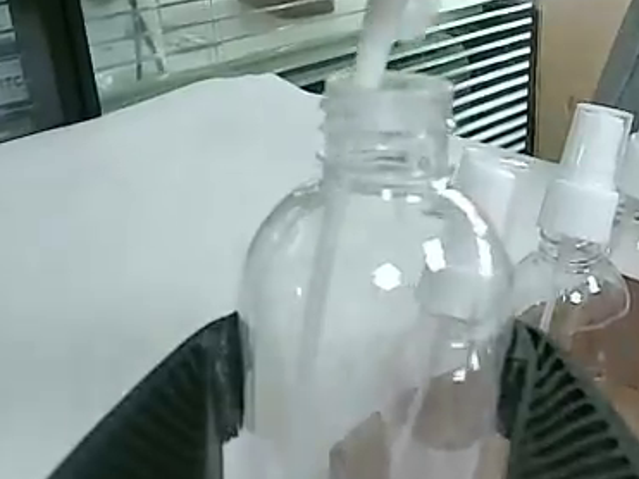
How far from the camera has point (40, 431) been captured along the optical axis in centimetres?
35.3

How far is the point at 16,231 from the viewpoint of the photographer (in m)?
0.522

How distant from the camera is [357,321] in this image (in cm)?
10.9

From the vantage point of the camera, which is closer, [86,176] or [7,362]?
[7,362]

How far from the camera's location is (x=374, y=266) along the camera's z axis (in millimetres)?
107

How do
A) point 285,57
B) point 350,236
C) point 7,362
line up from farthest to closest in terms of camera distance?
1. point 285,57
2. point 7,362
3. point 350,236

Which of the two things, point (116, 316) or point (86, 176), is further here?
point (86, 176)

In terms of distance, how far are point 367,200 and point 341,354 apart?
0.073 feet

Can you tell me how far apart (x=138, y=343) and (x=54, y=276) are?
0.096m

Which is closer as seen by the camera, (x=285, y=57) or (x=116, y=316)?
(x=116, y=316)

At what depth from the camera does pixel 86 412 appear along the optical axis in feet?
1.183

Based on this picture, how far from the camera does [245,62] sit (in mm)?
894

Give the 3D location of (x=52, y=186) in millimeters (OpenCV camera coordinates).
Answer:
(-194, -39, 580)

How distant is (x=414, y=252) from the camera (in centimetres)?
10.7

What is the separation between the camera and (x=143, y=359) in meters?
0.390

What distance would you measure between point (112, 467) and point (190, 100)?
26.19 inches

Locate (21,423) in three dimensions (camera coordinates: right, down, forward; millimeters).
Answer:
(-131, 81, 358)

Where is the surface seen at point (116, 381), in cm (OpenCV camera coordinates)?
(-9.5, 6.6, 37.7)

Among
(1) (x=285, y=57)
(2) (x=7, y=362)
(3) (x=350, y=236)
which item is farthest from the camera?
(1) (x=285, y=57)

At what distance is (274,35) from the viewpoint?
2.984ft

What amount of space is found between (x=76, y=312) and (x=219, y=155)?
212 millimetres

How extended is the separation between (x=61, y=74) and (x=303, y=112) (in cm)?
23.7
